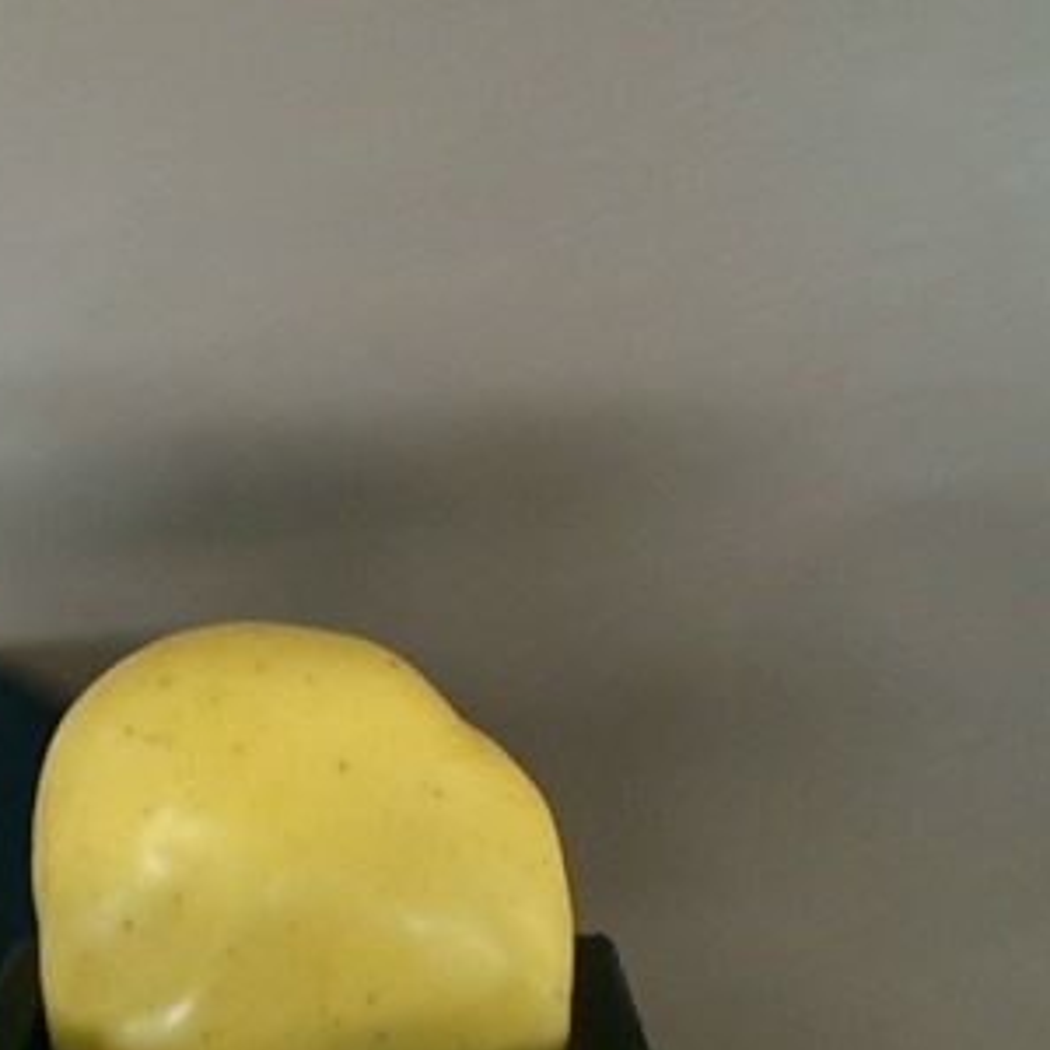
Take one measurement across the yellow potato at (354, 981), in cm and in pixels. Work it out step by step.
True size: about 5.2 cm
Opposite edges: (43, 981), (568, 981)
Size in the image = 568 - 43 = 525 px
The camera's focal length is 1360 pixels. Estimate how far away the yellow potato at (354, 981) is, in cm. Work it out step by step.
Depth = focal length * true size / size in the image = 1360 * 5.2 / 525 = 13.5 cm
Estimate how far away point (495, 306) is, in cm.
29.3
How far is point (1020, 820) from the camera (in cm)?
28.1
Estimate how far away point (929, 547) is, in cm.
27.8
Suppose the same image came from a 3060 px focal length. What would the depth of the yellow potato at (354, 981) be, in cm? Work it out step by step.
Depth = focal length * true size / size in the image = 3060 * 5.2 / 525 = 30.3 cm
